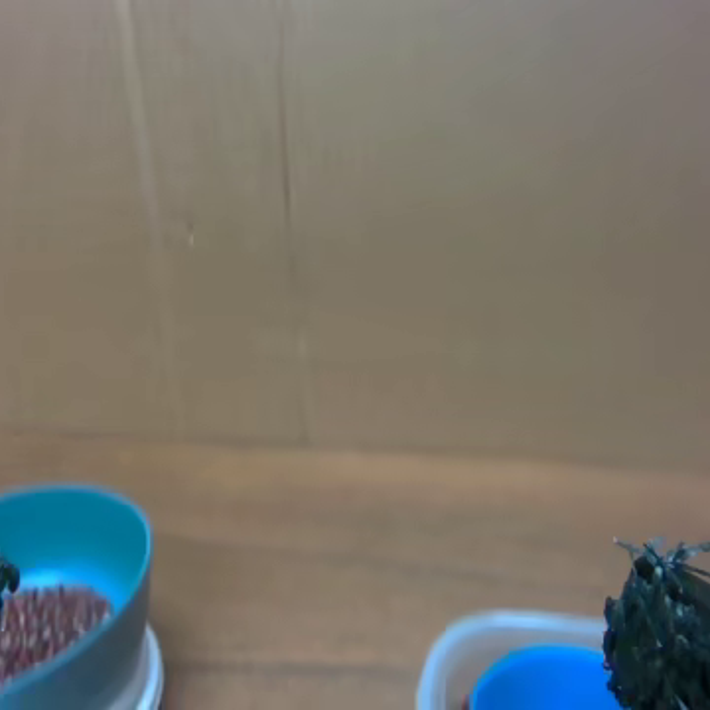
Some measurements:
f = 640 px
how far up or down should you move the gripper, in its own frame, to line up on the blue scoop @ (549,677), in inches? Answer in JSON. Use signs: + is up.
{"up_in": -7.6}
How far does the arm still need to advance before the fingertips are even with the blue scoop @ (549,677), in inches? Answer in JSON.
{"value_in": 5.4}
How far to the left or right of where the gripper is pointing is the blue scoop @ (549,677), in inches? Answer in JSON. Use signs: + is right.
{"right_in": 4.3}
